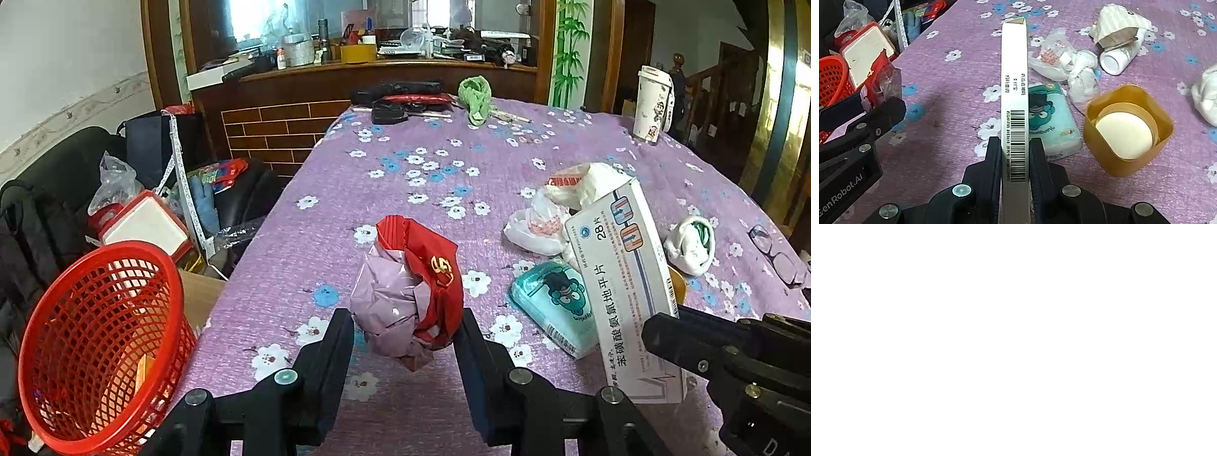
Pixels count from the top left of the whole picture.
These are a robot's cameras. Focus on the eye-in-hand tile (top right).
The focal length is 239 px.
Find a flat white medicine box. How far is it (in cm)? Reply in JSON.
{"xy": [1014, 94], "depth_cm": 12.2}
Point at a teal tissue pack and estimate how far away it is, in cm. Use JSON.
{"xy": [1051, 121], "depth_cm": 19.8}
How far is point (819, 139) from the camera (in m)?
0.25
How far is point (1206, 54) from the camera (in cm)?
25.1
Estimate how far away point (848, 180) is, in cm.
8.6
